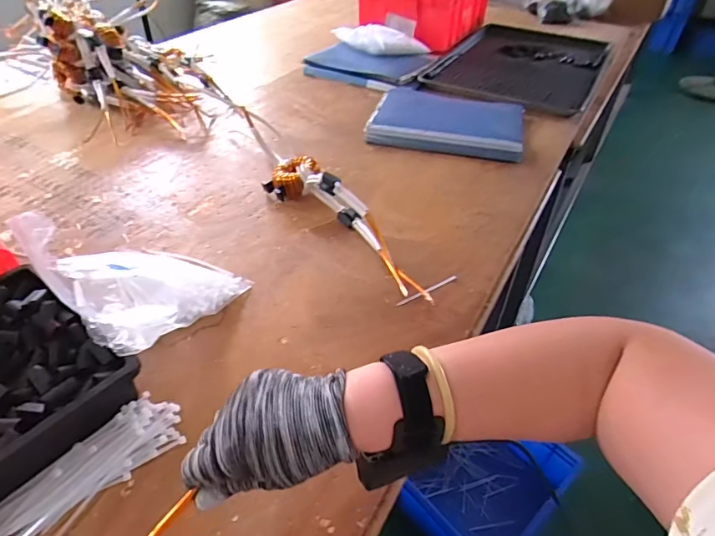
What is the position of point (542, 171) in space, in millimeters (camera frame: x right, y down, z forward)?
(342, -179, 857)

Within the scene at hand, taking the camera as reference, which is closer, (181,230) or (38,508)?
(38,508)

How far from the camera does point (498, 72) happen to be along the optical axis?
1.179 metres

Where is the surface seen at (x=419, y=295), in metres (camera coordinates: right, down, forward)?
(0.081, 0.037, 0.605)

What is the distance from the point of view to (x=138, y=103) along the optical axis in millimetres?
1012

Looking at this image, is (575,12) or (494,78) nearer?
(494,78)

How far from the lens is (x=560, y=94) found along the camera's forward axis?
1076mm

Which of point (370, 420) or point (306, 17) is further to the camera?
point (306, 17)

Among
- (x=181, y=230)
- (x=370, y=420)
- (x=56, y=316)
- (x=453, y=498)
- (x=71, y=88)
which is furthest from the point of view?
(x=453, y=498)

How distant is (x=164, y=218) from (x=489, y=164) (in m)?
0.592

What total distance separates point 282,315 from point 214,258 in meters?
0.159

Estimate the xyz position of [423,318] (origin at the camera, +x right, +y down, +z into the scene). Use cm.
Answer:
(8.6, 6.5, 59.8)

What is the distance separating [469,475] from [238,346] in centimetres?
84.9

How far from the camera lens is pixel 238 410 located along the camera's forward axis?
31.3 cm

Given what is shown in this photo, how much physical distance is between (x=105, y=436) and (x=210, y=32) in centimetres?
131.5

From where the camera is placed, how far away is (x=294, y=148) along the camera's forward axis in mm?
921

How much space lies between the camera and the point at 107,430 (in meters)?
0.465

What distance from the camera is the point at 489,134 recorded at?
3.121 feet

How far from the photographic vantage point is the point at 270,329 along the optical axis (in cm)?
57.9

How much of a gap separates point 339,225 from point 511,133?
44.9 centimetres

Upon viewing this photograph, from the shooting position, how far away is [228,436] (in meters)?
0.303

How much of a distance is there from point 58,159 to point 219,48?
0.662 metres

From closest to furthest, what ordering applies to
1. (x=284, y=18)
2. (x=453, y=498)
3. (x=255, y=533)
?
1. (x=255, y=533)
2. (x=453, y=498)
3. (x=284, y=18)
